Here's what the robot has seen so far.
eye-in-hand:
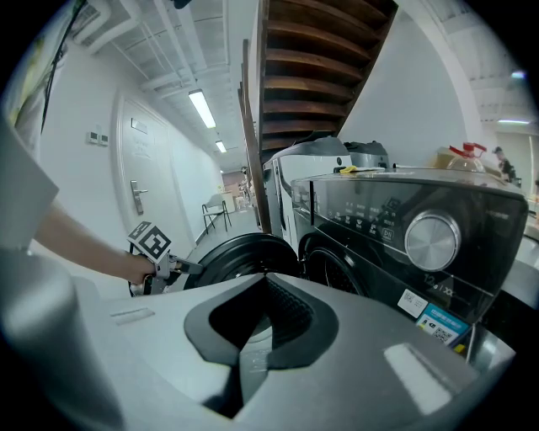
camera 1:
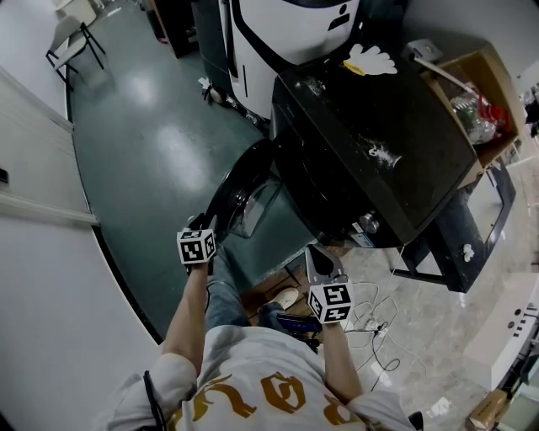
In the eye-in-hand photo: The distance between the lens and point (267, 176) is 3 feet.
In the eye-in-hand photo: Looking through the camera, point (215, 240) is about 7 feet away.
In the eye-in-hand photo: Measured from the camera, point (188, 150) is 7 feet away.
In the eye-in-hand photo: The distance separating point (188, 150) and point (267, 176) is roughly 7 feet.
